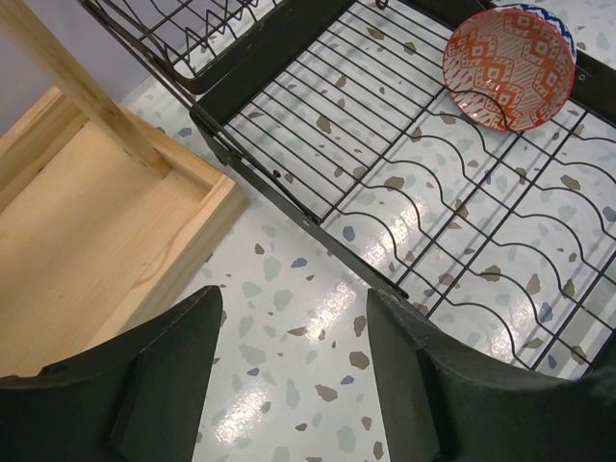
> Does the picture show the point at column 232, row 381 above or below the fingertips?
below
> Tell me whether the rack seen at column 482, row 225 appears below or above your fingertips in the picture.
above
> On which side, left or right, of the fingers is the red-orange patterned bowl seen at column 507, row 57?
right
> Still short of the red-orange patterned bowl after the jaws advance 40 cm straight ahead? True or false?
false
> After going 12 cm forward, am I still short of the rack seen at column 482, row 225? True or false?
true
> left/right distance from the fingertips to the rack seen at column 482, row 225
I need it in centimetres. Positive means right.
17.5
